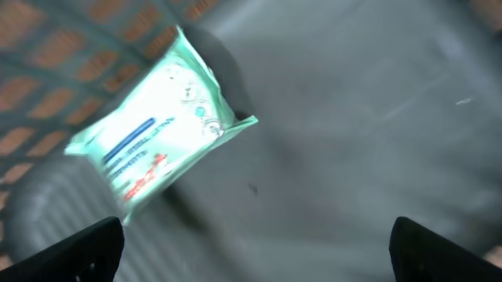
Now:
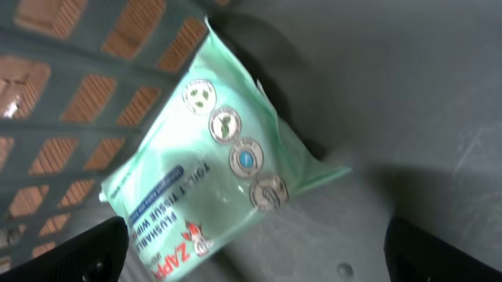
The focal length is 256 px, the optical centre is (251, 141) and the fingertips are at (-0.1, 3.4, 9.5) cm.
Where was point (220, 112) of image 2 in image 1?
[185, 84]
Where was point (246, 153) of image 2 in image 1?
[200, 108]
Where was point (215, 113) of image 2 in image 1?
[182, 84]
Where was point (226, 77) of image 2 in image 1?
[190, 64]
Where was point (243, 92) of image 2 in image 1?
[201, 73]
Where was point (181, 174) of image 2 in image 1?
[153, 123]
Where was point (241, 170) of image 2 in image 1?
[196, 117]
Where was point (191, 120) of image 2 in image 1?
[165, 87]
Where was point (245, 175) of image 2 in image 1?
[199, 120]
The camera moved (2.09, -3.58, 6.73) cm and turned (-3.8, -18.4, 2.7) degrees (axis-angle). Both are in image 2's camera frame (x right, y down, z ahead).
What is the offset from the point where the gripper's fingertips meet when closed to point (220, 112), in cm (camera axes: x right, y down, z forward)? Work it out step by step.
In image 1: (185, 84)
Lens distortion: small
Corrected for the turn = (185, 84) rotated by (3.8, 18.4, -2.7) degrees = (265, 69)
Parallax in x = 265 - 220 = 45 px
Pixels from centre = 265 - 251 = 14 px
Depth = (focal length · move right - pixels from centre · move ahead) / parallax = (256 · 2.09 - 14 · 6.73) / 45 = (535.04 - 94.22) / 45 = 440.82 / 45 = 9.8 cm
Right of the camera = (x - centre x) · depth / focal length = (220 - 251) · 9.8 / 256 = -1.2 cm
Down from the camera = (y - centre y) · depth / focal length = (112 - 141) · 9.8 / 256 = -1.1 cm
From the fingertips = (right, down, depth) - fingertips = (-1.2, -1.1, 9.8) - (-0.1, 3.4, 9.5) = (-1.1, -4.5, 0.3) cm
Between the fingers? no
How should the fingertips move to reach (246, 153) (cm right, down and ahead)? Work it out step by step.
In image 1: (200, 108)
Lens distortion: small
Corrected for the turn = (200, 108) rotated by (3.8, 18.4, -2.7) degrees = (281, 91)
Parallax in y = 91 - 153 = -62 px
Pixels from centre = 91 - 141 = -50 px
Depth = (focal length · move down - pixels from centre · move ahead) / parallax = (256 · (-3.58) - (-50) · 6.73) / (-62) = (-916.48 - (-336.5)) / (-62) = -579.98 / (-62) = 9.4 cm
Right of the camera = (x - centre x) · depth / focal length = (246 - 251) · 9.4 / 256 = -0.2 cm
Down from the camera = (y - centre y) · depth / focal length = (153 - 141) · 9.4 / 256 = 0.4 cm
From the fingertips = (right, down, depth) - fingertips = (-0.2, 0.4, 9.4) - (-0.1, 3.4, 9.5) = (-0.1, -3.0, -0.1) cm
Between the fingers? no
